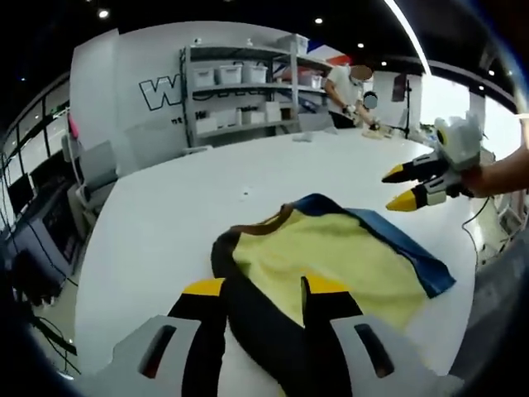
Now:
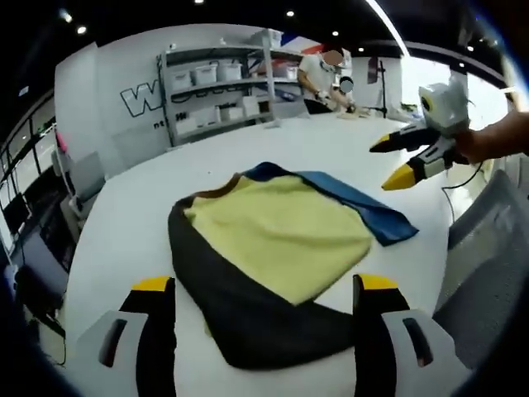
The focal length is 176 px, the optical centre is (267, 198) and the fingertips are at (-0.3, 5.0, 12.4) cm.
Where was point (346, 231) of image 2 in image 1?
[404, 286]
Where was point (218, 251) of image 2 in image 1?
[277, 306]
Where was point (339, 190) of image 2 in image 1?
[392, 236]
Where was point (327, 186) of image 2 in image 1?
[381, 230]
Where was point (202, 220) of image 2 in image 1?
[253, 264]
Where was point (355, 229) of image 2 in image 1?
[410, 283]
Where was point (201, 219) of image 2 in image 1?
[251, 263]
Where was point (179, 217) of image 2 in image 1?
[226, 259]
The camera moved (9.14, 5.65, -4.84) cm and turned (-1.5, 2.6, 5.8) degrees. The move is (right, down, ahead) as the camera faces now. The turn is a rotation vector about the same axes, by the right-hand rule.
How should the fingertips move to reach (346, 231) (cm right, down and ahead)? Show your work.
In image 1: (404, 286)
Lens distortion: too large to triangulate
Estimated depth ≈ 23.4 cm
Right of the camera ≈ 11.5 cm
Down from the camera ≈ 4.8 cm
Offset = (right, down, depth) - fingertips = (11.5, 4.8, 23.4) - (-0.3, 5.0, 12.4) = (11.8, -0.2, 11.0) cm
Would closing now pinch that exact spot? no
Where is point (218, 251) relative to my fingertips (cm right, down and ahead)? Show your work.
In image 1: (277, 306)
Lens distortion: too large to triangulate
Estimated depth ≈ 22.4 cm
Right of the camera ≈ -6.6 cm
Down from the camera ≈ 7.2 cm
Offset = (right, down, depth) - fingertips = (-6.6, 7.2, 22.4) - (-0.3, 5.0, 12.4) = (-6.3, 2.2, 10.0) cm
Would closing now pinch that exact spot? no
